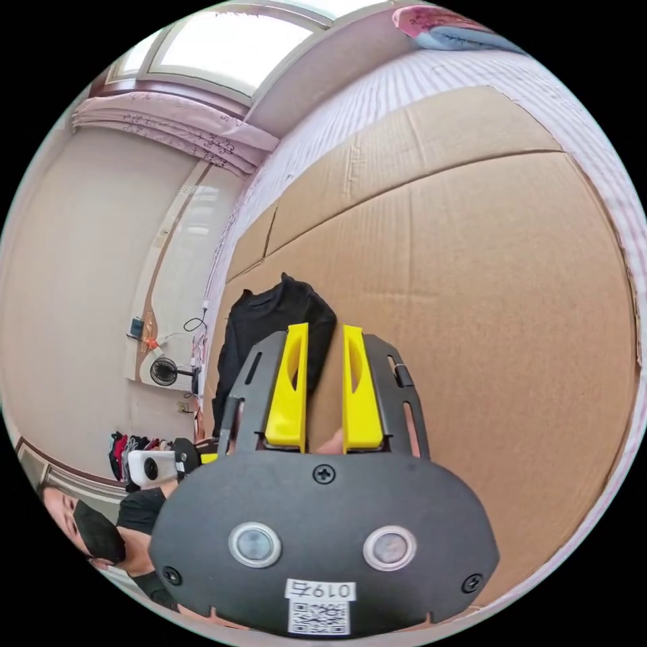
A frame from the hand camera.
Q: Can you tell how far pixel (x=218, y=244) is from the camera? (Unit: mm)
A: 1759 mm
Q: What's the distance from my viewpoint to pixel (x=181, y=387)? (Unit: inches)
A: 61.7 in
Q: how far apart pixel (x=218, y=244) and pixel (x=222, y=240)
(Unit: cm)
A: 7.7 cm
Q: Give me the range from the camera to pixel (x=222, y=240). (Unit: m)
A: 1.726 m
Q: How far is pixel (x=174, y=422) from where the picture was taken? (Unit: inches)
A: 60.6 in
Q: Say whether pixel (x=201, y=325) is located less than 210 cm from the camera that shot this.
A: yes
